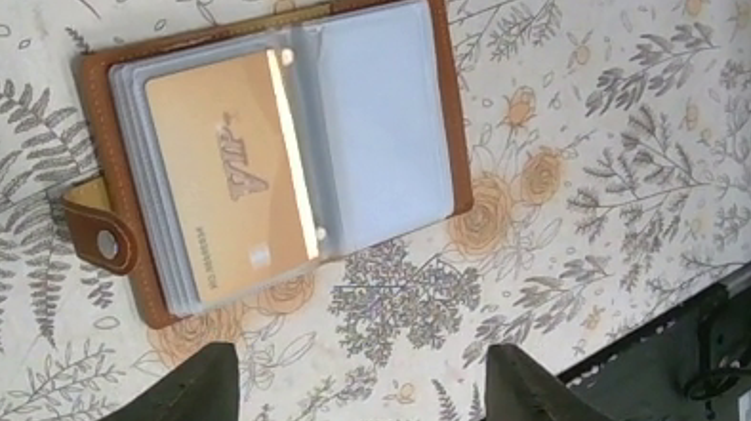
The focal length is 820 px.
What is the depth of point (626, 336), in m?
0.482
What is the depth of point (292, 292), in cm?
34.7
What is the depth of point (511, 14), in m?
0.378
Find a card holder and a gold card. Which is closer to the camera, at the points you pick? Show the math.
Card holder: at (365, 75), depth ≈ 32.9 cm
Gold card: at (220, 107), depth ≈ 29.6 cm
Comparison: 29.6 < 32.9
Answer: gold card
